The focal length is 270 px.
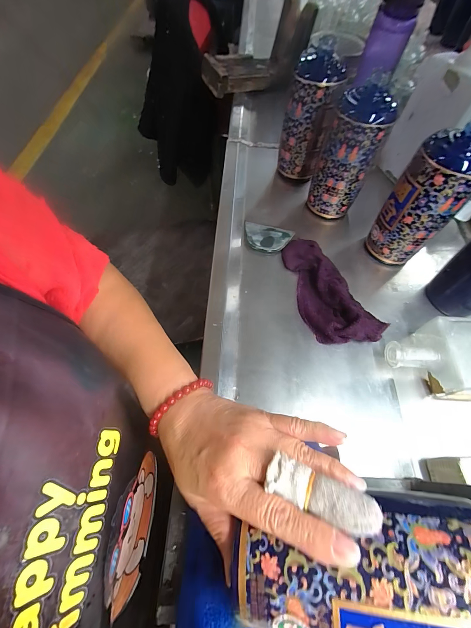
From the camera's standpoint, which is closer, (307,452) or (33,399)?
(33,399)

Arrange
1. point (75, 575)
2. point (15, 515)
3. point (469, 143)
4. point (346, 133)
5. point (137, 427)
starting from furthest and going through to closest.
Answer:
1. point (346, 133)
2. point (469, 143)
3. point (137, 427)
4. point (75, 575)
5. point (15, 515)

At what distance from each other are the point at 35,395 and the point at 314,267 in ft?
1.177

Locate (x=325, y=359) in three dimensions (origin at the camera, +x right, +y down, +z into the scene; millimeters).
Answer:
(116, 58, 350)

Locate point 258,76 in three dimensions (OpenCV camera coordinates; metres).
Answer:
(0.057, -0.597, 0.690)

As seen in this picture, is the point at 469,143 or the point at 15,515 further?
the point at 469,143

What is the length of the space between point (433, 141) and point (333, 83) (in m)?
0.179

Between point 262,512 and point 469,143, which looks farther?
point 469,143

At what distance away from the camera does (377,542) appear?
0.156 m

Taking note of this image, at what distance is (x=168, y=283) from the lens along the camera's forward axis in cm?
116.0

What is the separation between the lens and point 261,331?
0.359m

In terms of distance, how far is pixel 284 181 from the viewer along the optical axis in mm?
532

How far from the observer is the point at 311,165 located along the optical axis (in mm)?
496

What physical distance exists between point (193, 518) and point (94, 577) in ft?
0.287

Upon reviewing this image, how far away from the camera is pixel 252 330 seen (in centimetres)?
36.2

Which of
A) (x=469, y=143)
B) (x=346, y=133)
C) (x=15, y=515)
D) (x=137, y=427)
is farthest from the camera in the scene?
(x=346, y=133)

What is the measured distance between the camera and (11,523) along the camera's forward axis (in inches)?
5.58

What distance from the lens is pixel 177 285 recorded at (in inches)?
45.58

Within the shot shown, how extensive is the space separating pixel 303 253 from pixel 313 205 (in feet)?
0.378

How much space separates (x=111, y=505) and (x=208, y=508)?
0.070 m

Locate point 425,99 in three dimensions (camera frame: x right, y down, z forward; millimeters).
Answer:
(310, -348, 448)

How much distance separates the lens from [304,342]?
1.172 feet

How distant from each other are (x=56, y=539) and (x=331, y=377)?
11.50 inches
